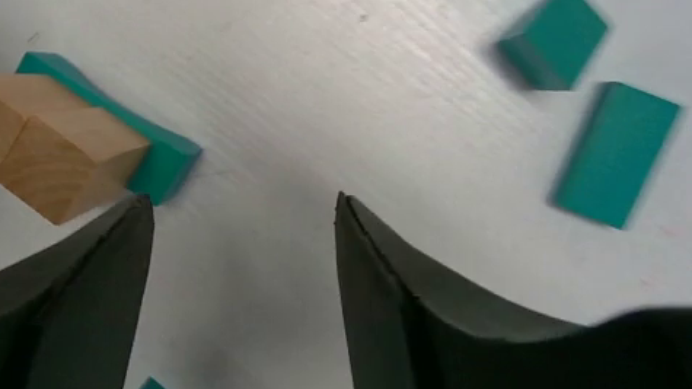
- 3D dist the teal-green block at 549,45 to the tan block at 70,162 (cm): 15.4
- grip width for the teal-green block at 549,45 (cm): 3.2
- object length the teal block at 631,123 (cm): 4.7
